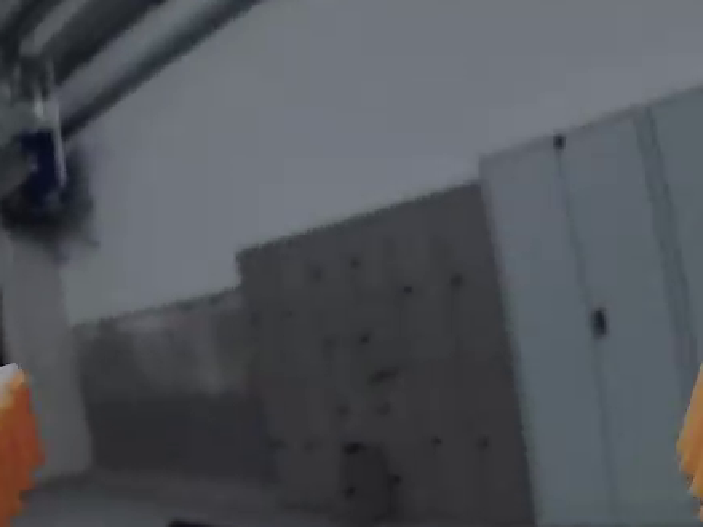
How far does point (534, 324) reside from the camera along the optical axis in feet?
13.741

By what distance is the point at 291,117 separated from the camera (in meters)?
5.410

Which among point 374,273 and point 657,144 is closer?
point 657,144

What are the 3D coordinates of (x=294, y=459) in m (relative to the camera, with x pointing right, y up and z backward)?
(-0.365, -1.264, -5.602)

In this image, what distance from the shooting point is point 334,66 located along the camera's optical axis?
509.5 cm

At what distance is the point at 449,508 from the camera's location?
4.712 m

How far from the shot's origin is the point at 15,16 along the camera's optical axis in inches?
278.07

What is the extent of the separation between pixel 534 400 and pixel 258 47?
291.2 centimetres

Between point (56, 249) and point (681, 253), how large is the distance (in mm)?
6084

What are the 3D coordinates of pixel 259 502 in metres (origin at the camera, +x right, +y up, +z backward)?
(-0.647, -1.688, -6.034)

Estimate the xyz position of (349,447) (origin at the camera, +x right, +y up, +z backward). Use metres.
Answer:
(-0.014, -1.098, -5.184)

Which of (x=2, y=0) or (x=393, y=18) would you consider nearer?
(x=393, y=18)

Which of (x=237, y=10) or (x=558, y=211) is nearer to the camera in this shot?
(x=558, y=211)

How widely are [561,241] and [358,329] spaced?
1.456 metres

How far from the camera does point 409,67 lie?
467.0 cm

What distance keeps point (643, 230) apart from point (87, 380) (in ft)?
18.594

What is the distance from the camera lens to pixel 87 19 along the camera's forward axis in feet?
22.423

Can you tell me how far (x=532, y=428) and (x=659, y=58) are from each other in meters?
1.906

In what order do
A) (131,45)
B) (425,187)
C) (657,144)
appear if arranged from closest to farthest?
1. (657,144)
2. (425,187)
3. (131,45)

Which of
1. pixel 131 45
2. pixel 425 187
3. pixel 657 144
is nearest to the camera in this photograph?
pixel 657 144

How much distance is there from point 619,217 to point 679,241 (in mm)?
321

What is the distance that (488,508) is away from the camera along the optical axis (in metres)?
4.519

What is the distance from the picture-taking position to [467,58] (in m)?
4.388
